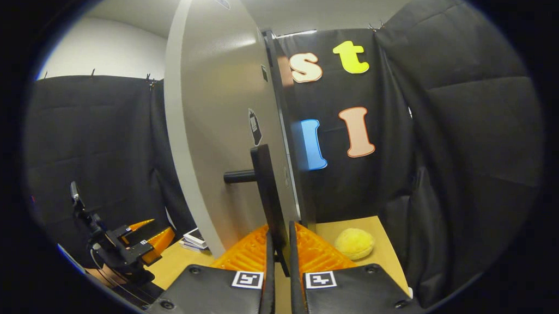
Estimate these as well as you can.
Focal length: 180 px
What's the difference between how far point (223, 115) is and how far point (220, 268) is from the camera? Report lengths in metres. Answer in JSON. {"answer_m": 0.066}
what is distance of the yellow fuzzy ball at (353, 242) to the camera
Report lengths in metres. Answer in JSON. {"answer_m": 0.515}
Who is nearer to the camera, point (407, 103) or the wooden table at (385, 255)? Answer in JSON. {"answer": "wooden table at (385, 255)"}
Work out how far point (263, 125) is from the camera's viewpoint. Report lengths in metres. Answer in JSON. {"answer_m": 0.267}
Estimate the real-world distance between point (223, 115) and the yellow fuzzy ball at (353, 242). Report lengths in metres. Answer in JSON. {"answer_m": 0.627}
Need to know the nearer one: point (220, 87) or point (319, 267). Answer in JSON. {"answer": "point (319, 267)"}
